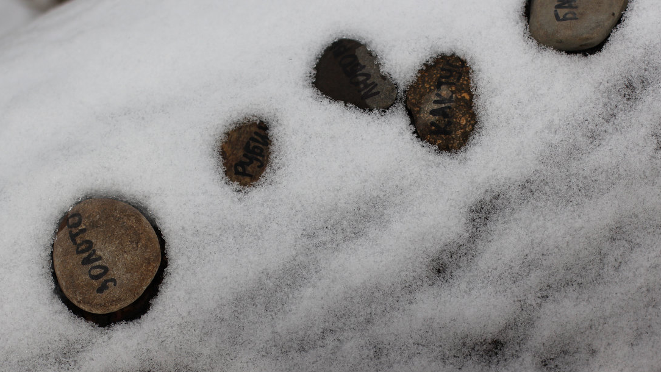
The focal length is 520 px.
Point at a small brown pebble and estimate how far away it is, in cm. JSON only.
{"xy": [104, 255], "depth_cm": 17.5}
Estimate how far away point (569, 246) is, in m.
0.18
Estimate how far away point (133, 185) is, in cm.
18.5
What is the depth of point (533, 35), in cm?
18.4
